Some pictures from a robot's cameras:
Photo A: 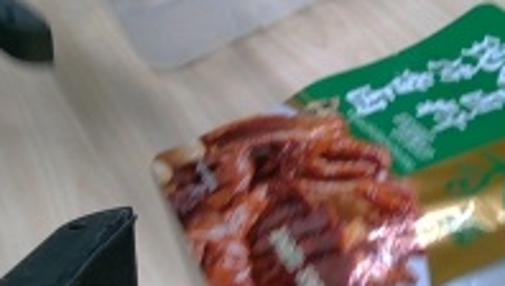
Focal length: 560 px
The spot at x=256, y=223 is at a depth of 24.3 centimetres.
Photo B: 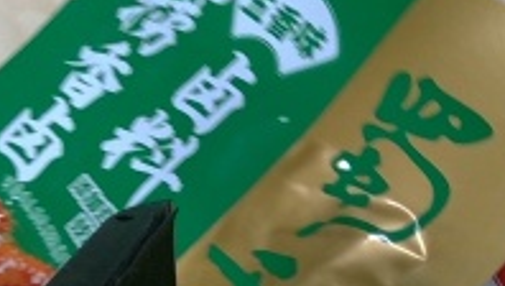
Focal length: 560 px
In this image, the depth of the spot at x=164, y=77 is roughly 16.9 centimetres.
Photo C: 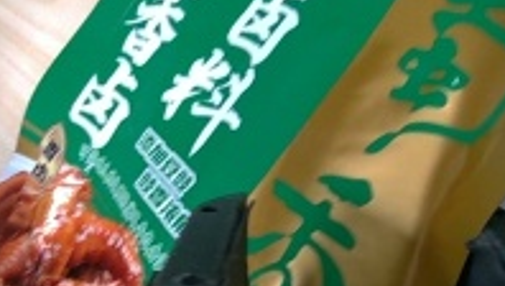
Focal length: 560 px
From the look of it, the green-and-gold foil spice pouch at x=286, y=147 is 13.5 centimetres from the camera.
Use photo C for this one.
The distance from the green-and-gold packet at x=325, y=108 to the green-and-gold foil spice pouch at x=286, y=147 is 1.3 centimetres.
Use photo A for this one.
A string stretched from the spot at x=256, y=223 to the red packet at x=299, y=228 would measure 2.1 centimetres.
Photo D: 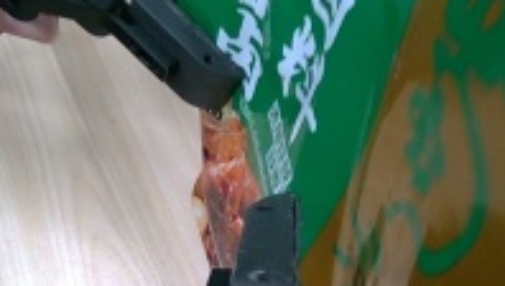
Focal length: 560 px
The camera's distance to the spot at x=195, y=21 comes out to 18.7 centimetres.
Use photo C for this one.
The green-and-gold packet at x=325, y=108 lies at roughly 13.2 centimetres from the camera.
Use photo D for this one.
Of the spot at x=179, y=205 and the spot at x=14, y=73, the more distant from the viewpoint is the spot at x=14, y=73.
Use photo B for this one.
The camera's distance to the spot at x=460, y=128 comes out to 12.5 centimetres.
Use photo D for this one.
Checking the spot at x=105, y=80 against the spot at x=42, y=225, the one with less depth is the spot at x=42, y=225.
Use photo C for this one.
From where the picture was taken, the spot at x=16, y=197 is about 18.7 centimetres away.
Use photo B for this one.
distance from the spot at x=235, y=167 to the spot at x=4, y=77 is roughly 9.5 centimetres
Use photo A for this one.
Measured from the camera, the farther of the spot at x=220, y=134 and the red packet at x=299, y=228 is the spot at x=220, y=134.
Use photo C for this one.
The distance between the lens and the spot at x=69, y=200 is 17.0 centimetres.
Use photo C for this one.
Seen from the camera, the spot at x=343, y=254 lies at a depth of 11.9 centimetres.
